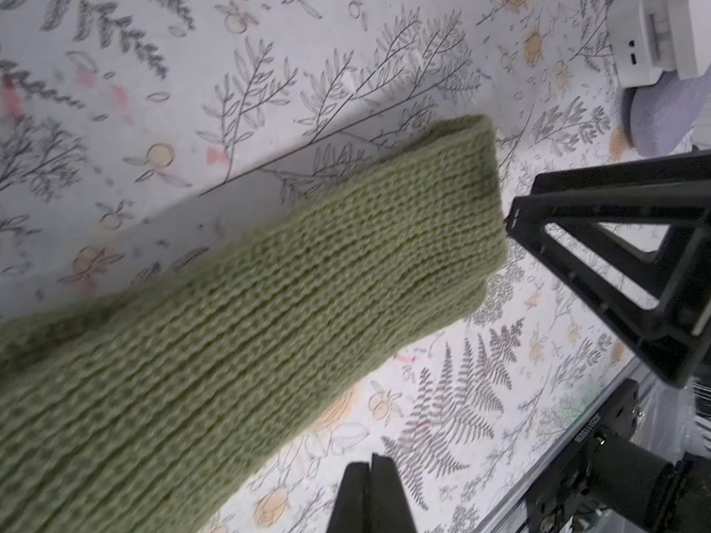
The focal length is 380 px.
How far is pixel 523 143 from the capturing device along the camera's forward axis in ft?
0.84

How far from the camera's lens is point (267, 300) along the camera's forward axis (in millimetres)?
151

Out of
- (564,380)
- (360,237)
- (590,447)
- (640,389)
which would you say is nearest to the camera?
(360,237)

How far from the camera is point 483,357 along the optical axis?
27.4cm

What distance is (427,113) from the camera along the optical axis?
205 mm

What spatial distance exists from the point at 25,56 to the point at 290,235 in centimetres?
9.5

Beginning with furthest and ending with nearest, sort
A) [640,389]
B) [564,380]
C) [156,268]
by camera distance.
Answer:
[640,389] > [564,380] > [156,268]

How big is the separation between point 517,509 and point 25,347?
0.38 metres

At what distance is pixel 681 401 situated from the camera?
22.36 inches

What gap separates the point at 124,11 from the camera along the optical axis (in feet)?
0.42

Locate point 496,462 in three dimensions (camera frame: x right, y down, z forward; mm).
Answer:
(114, 147, 310)

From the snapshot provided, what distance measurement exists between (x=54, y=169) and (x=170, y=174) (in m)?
0.03

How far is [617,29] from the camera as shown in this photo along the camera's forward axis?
28.4cm

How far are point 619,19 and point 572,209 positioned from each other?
0.22m

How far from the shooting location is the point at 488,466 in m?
0.30

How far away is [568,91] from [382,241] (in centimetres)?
20.4

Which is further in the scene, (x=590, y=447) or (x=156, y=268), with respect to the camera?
(x=590, y=447)

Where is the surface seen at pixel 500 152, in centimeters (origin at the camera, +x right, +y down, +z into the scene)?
(9.3, -6.9, 24.4)

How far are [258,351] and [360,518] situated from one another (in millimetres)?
84

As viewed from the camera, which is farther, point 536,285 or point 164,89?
point 536,285

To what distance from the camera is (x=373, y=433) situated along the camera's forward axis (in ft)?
0.74

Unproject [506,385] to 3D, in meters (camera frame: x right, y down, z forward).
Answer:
(0.117, 0.086, 0.298)

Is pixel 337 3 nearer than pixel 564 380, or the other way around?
pixel 337 3
